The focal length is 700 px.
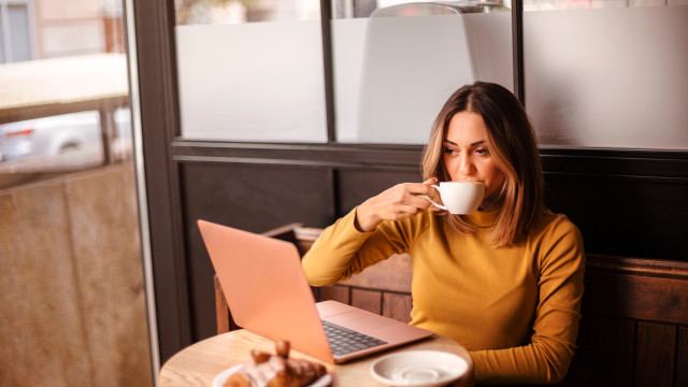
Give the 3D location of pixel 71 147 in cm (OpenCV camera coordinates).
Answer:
(-108, -18, 278)

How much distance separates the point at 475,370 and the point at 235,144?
127 centimetres

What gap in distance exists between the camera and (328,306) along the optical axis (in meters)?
1.65

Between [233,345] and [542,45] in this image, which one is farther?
[542,45]

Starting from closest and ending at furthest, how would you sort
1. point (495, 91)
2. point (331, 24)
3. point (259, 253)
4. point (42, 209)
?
point (259, 253) → point (495, 91) → point (331, 24) → point (42, 209)

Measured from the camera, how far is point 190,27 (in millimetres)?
2467

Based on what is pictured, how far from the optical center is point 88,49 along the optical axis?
275 cm

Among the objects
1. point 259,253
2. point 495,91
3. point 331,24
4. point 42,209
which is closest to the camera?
point 259,253

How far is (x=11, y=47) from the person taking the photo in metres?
2.43

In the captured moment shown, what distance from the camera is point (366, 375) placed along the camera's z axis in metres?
1.24

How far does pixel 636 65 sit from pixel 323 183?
101cm

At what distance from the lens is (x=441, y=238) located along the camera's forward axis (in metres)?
1.68

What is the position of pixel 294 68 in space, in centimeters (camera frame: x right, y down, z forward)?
(-16, -41, 230)

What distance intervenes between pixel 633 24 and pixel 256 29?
3.86 feet

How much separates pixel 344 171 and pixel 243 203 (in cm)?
44

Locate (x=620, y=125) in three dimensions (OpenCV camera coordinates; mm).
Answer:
(723, -178, 1835)

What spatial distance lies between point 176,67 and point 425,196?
1306 mm

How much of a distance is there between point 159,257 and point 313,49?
102 cm

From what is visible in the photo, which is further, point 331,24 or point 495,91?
point 331,24

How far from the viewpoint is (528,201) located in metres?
1.60

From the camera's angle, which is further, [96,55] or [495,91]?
[96,55]

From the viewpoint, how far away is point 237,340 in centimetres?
145

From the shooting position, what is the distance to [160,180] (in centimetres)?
261
